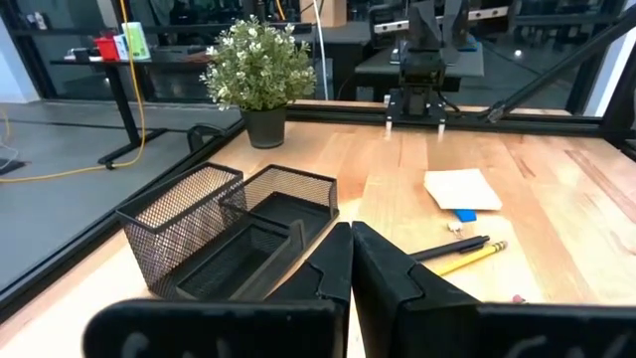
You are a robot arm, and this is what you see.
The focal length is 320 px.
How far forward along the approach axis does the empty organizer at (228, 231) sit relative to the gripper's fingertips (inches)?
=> 8.1 in.
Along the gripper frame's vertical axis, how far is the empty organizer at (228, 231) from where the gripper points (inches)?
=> 4.3 in down.
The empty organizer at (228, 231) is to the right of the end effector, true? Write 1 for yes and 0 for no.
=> 0
